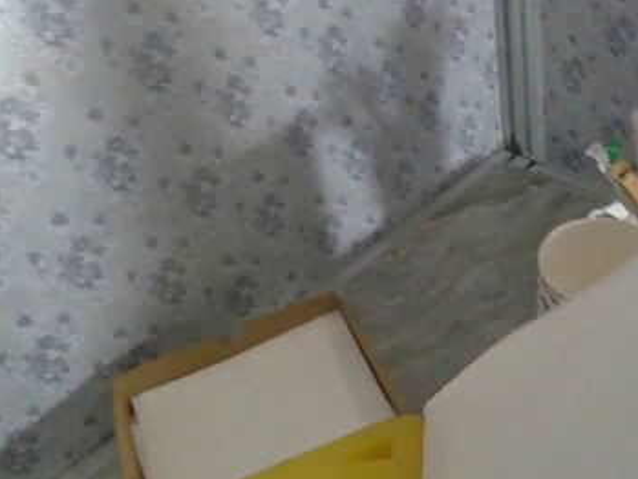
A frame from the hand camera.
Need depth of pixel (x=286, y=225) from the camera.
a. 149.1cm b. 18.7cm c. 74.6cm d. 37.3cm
c
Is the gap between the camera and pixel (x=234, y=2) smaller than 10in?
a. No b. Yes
a
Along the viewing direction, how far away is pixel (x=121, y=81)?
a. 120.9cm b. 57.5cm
b
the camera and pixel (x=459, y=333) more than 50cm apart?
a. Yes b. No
a
